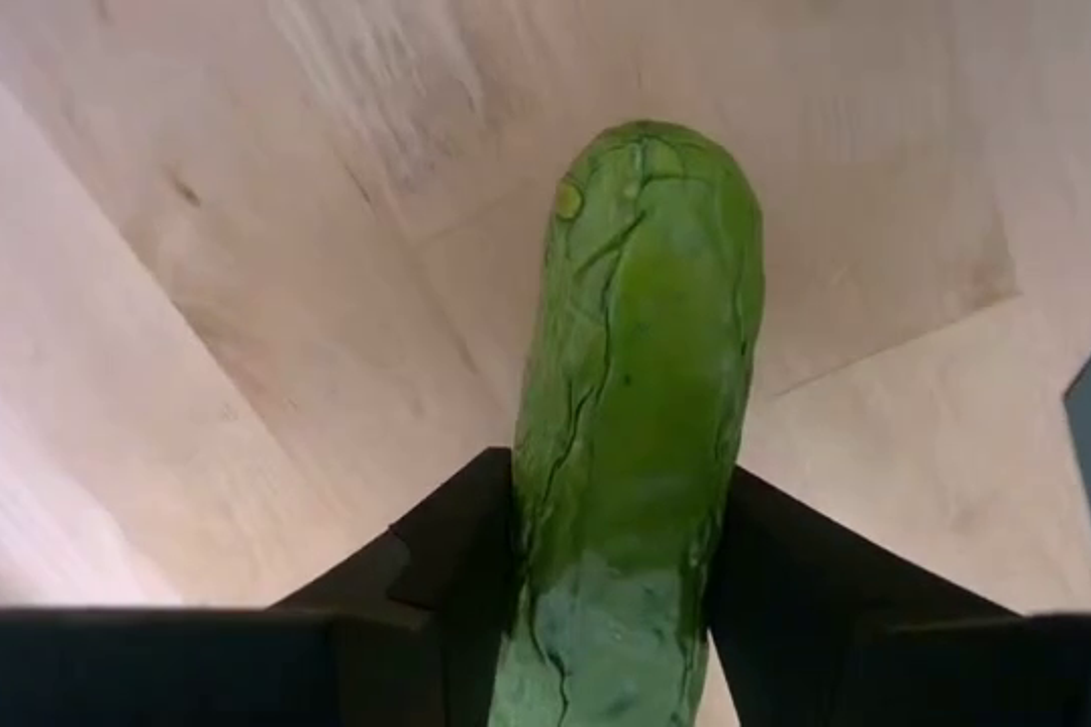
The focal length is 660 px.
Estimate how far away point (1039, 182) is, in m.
0.106
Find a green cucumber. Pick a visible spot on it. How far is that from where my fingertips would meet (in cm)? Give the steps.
Where the fingertips would meet: at (605, 484), depth ~ 11.0 cm
Green cucumber: at (641, 364), depth ~ 8.0 cm
Forward = object depth - fingertip depth = 8.0 - 11.0 = -3.0 cm
Right of the fingertips ~ 0.2 cm
Down from the fingertips ~ -2.0 cm
Distance = sqrt(forward**2 + right**2 + down**2) = sqrt((-3.0)**2 + 0.2**2 + (-2.0)**2) = 3.6 cm
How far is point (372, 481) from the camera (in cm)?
13.8
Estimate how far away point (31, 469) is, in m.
0.142
